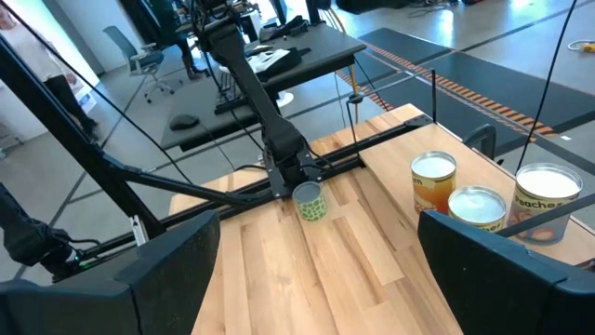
**Question:** In this image, how far are the gripper's fingertips from the carried can seen at (476,203)? Give it in centimetres.
**Answer:** 37.8

